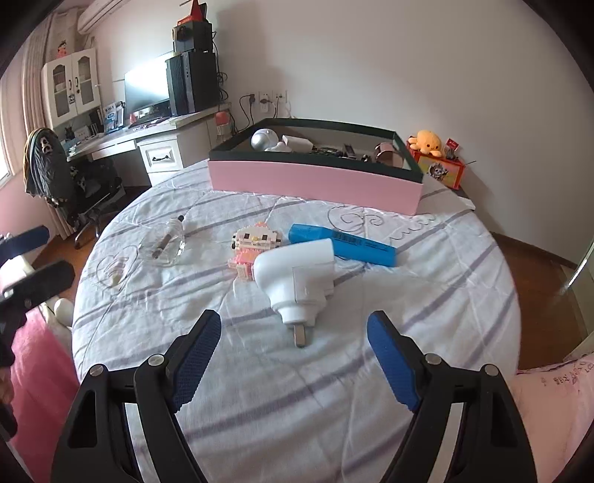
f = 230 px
### Would the spot at <186, 138> be more than 50 centimetres from the camera in this shot?
a. Yes
b. No
a.

### Estimate how far from the lens the spot at <418, 352> is.
a. 7.4 centimetres
b. 11.2 centimetres
a.

### How much farther from the camera is the spot at <159, 305> than the spot at <237, 379>?
a. 3.9 centimetres
b. 6.9 centimetres
a.

### Estimate how far from the lens the spot at <398, 199> is.
a. 13.7 centimetres
b. 25.5 centimetres
b.

### Determine whether the spot at <405, 88> is positioned farther from the camera than the spot at <305, 437>.
a. Yes
b. No
a.

### Distance of the spot at <159, 305> relative to the spot at <398, 199>?
a. 28.1 centimetres
b. 41.0 centimetres
a.

